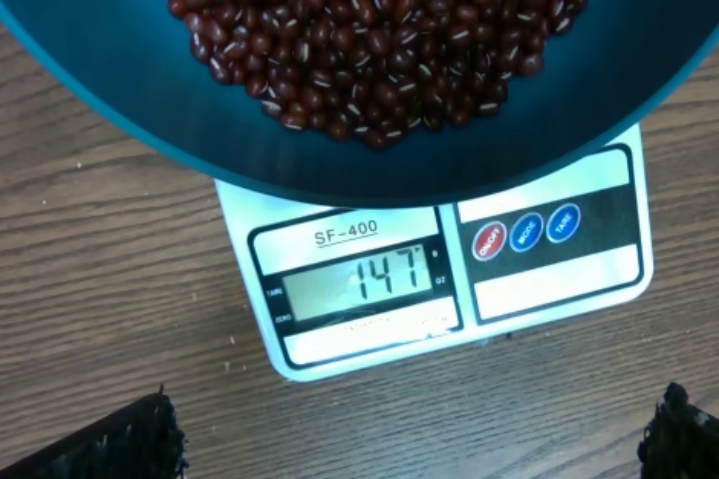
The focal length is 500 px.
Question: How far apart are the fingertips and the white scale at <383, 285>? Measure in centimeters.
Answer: 9.3 cm

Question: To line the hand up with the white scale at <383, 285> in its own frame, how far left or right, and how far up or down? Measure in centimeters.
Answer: 1.5 cm to the left / 2.1 cm down

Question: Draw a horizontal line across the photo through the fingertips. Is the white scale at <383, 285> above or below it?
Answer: above

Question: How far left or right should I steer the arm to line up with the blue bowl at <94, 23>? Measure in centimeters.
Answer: 7.3 cm to the left

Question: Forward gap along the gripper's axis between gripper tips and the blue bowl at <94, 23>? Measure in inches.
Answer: 1.9 in

